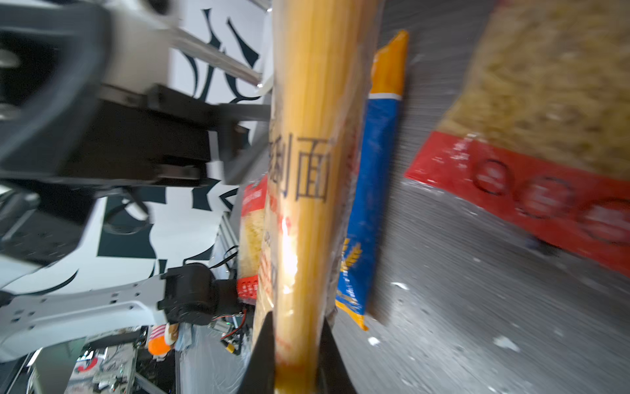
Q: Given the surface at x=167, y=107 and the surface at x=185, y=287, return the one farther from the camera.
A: the surface at x=185, y=287
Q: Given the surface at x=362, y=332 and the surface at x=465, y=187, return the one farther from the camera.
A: the surface at x=362, y=332
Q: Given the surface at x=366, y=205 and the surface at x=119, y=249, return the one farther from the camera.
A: the surface at x=119, y=249
